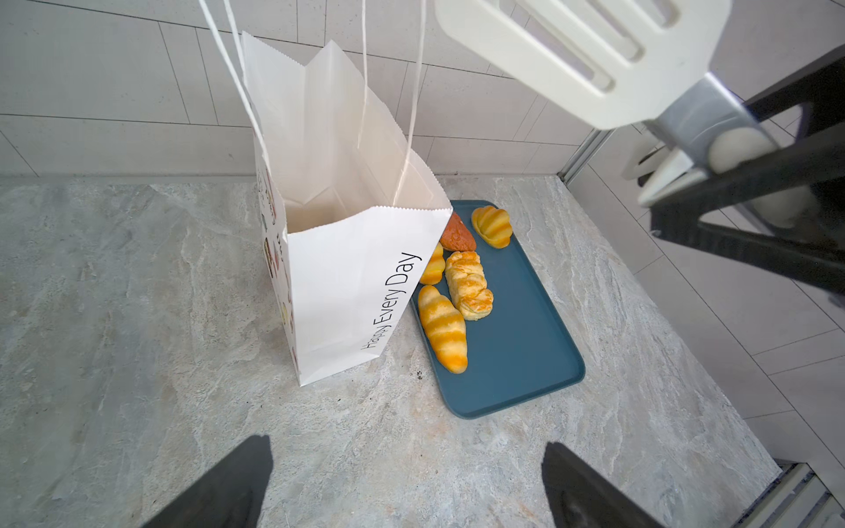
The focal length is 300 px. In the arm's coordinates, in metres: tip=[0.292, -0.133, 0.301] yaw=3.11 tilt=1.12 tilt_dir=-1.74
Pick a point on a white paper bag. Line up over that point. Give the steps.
White paper bag: at (348, 255)
Going straight down, the gripper lands at: (331, 496)
Offset right in the image ≈ -0.025 m, ignoring height (the point only appears right of the landing spot because of the viewpoint)
Offset up in the image ≈ 0.112 m
Image right, in the arm's axes = (cos(yaw), sin(yaw)) = (cos(3.11), sin(3.11)) = (-1.000, 0.032)
Image up, in the arm's axes = (-sin(yaw), cos(yaw)) = (-0.032, -1.000)
Move = offset right · image right + offset up · image up = -0.025 · (-1.000, 0.032) + 0.112 · (-0.032, -1.000) = (0.021, -0.113) m
Target = tip + move = (0.292, -0.133) + (0.021, -0.113) = (0.313, -0.246) m
Distance to move = √(0.021² + (-0.113)²) = 0.115 m
Lined up before moving (within 0.02 m)? 0.115 ≥ 0.02, so no
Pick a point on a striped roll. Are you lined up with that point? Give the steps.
Striped roll: at (442, 327)
Going straight down, the gripper lands at: (331, 496)
Offset right in the image ≈ 0.130 m
Offset up in the image ≈ 0.190 m
Image right, in the arm's axes = (cos(yaw), sin(yaw)) = (cos(3.11), sin(3.11)) = (-1.000, 0.032)
Image up, in the arm's axes = (-sin(yaw), cos(yaw)) = (-0.032, -1.000)
Move = offset right · image right + offset up · image up = 0.130 · (-1.000, 0.032) + 0.190 · (-0.032, -1.000) = (-0.136, -0.186) m
Target = tip + move = (0.292, -0.133) + (-0.136, -0.186) = (0.156, -0.319) m
Distance to move = √((-0.136)² + (-0.186)²) = 0.230 m
Lined up (within 0.02 m)? 0.230 ≥ 0.02, so no
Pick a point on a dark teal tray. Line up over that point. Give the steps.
Dark teal tray: at (512, 348)
Going straight down, the gripper lands at: (331, 496)
Offset right in the image ≈ 0.265 m
Offset up in the image ≈ 0.186 m
Image right, in the arm's axes = (cos(yaw), sin(yaw)) = (cos(3.11), sin(3.11)) = (-1.000, 0.032)
Image up, in the arm's axes = (-sin(yaw), cos(yaw)) = (-0.032, -1.000)
Move = offset right · image right + offset up · image up = 0.265 · (-1.000, 0.032) + 0.186 · (-0.032, -1.000) = (-0.271, -0.178) m
Target = tip + move = (0.292, -0.133) + (-0.271, -0.178) = (0.021, -0.311) m
Distance to move = √((-0.271)² + (-0.178)²) = 0.324 m
Lined up before moving (within 0.02 m)? 0.324 ≥ 0.02, so no
